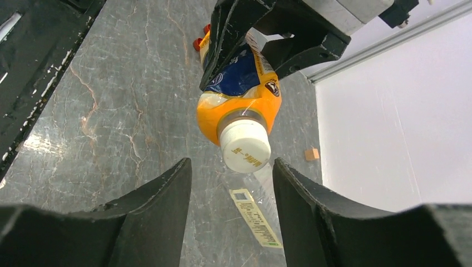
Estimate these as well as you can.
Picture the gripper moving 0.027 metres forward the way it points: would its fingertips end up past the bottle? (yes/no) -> No.
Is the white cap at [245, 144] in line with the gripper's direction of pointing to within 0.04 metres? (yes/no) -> Yes.
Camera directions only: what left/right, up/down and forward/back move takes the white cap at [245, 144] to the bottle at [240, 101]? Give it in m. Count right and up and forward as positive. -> (-0.002, +0.028, +0.022)
